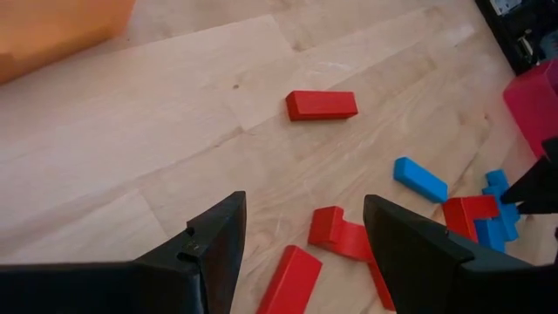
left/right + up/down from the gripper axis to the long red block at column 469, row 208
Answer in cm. right 21.8, then down 11.7
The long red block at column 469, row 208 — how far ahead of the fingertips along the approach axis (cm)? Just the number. 20.4
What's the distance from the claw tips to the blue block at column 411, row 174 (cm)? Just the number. 24.4
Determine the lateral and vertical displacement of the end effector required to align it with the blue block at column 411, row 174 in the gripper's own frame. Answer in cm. right 13.4, then down 6.7
